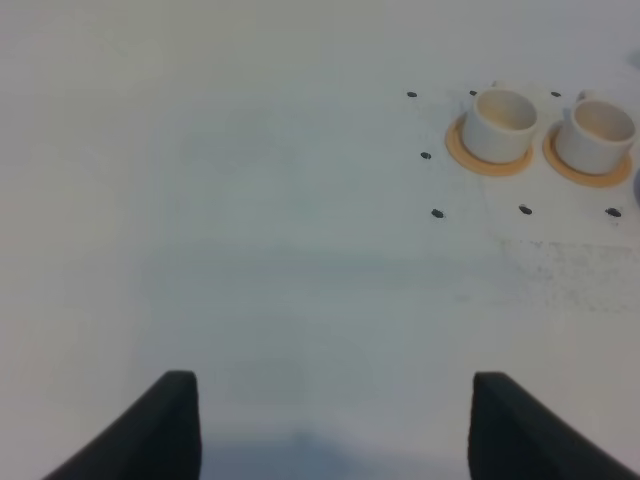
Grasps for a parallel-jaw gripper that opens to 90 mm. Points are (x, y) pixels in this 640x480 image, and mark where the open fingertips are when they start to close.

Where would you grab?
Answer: [[449, 121], [543, 152]]

